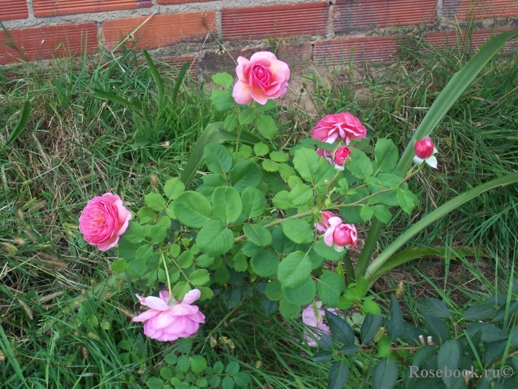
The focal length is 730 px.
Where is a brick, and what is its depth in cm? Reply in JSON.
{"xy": [160, 29], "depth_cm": 144.9}
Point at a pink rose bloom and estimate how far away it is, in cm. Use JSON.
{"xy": [170, 316], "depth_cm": 94.2}
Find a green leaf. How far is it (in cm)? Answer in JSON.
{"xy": [449, 359], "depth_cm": 91.2}
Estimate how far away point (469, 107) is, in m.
1.36
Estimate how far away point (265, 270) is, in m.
0.96
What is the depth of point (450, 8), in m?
1.48
